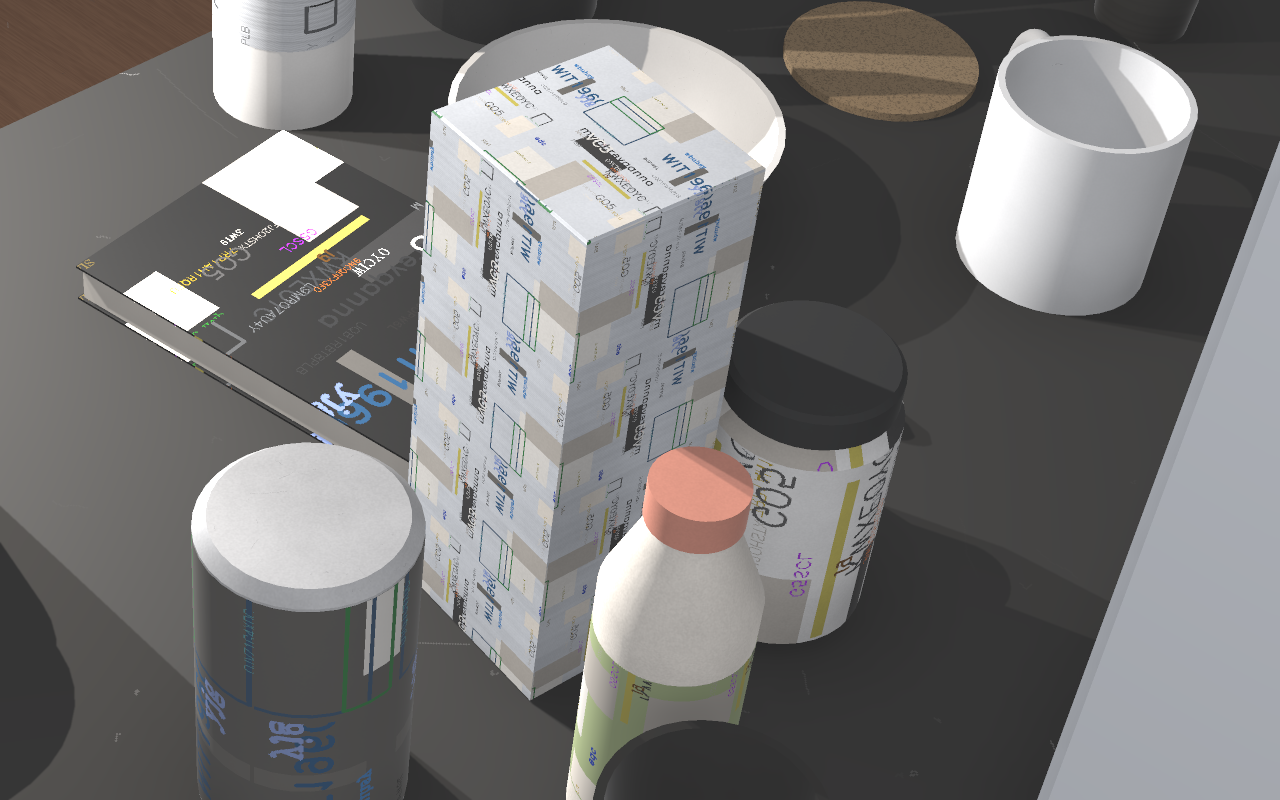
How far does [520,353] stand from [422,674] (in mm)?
141

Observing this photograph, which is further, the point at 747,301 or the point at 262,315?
the point at 747,301

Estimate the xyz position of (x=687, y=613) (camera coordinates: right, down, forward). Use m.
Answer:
(0.013, 0.061, 0.659)

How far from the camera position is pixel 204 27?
2159 mm

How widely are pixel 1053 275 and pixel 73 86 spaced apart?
4.366ft

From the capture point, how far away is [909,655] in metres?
0.808

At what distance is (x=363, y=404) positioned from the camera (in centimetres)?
84.6

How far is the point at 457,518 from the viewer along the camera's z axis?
764mm

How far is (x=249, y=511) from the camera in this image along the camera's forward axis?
25.79 inches

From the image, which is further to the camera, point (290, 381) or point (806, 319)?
point (290, 381)

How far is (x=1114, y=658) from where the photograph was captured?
0.636 meters

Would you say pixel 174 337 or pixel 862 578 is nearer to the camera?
pixel 862 578

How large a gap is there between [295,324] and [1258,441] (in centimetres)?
41.6

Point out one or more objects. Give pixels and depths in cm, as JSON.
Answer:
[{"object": "jar", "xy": [812, 455], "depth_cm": 74.1}, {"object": "mug", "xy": [1066, 193], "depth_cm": 91.7}]

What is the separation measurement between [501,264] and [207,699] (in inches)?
6.08

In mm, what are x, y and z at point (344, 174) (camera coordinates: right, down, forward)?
(-120, -92, 945)

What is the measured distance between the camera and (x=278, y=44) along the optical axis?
0.960 m

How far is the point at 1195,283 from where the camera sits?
3.225ft
